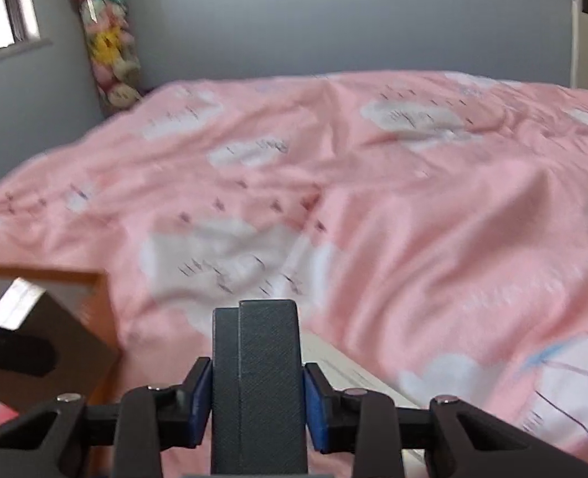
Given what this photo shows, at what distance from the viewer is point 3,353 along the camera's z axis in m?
0.137

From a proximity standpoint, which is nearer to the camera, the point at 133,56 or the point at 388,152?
the point at 388,152

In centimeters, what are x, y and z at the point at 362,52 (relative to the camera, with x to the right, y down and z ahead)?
(35.7, -94.6, 194.0)

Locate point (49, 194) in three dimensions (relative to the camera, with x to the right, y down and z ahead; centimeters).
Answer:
(-48.2, -9.7, 72.1)

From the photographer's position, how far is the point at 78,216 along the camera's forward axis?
54.7cm

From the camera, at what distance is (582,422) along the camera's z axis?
0.162 metres

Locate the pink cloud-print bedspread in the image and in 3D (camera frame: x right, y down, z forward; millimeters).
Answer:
[405,210], at (113, -30, 412)

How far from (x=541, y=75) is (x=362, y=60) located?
3.116 ft

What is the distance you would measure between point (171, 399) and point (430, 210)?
0.355 m

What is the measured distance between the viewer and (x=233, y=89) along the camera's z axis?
1254 mm

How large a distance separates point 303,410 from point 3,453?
0.283 ft

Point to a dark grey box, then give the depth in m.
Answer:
[258, 387], 0.124 m

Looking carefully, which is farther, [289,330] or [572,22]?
[572,22]

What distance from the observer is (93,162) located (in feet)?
2.614

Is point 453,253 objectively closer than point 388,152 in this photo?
Yes

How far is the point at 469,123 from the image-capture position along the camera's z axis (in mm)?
794

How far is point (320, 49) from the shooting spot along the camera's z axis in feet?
6.494

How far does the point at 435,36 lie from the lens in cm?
180.7

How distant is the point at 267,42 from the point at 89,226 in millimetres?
1798
